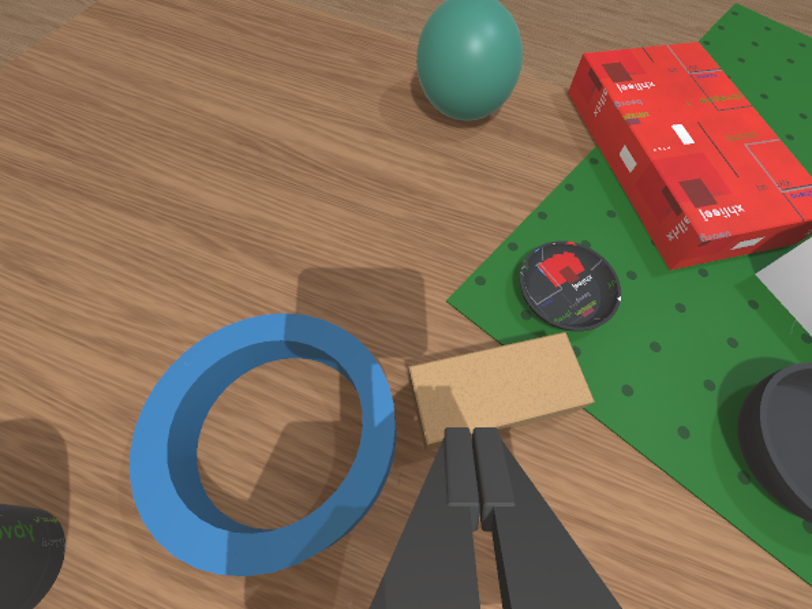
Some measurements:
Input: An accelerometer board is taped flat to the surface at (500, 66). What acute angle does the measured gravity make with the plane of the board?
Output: approx. 25 deg
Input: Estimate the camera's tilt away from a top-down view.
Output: approx. 27 deg
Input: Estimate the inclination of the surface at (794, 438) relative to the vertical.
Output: approx. 90 deg
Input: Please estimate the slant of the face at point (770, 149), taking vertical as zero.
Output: approx. 90 deg
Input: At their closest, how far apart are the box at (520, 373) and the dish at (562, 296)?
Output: approx. 0.008 metres
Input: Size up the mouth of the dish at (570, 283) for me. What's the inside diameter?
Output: approx. 0.052 metres
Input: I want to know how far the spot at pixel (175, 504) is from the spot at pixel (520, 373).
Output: approx. 0.144 metres
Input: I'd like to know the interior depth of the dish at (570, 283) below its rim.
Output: approx. 0.009 metres
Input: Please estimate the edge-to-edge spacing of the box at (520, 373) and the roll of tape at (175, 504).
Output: approx. 0.010 metres
